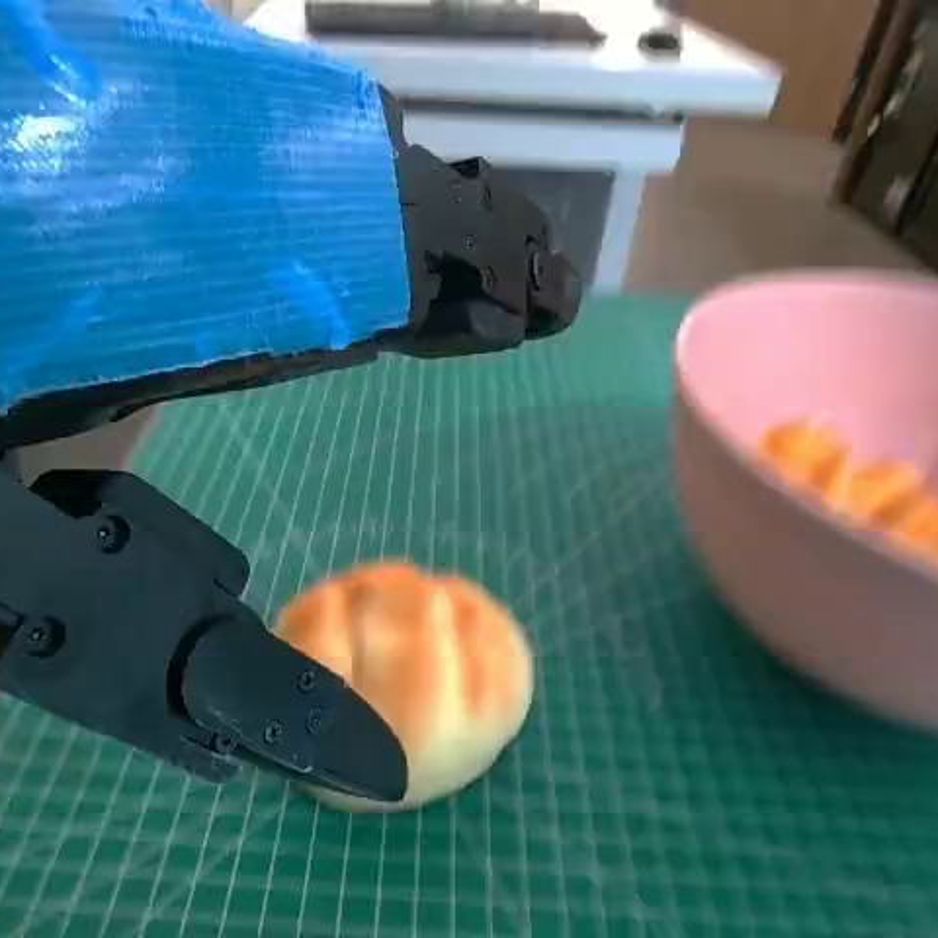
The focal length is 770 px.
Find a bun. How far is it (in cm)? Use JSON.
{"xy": [419, 675], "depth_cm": 20.4}
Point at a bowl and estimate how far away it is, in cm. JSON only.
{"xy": [845, 528], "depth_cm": 18.5}
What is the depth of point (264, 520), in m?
0.312
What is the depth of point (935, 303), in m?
0.314
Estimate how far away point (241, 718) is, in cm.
9.3
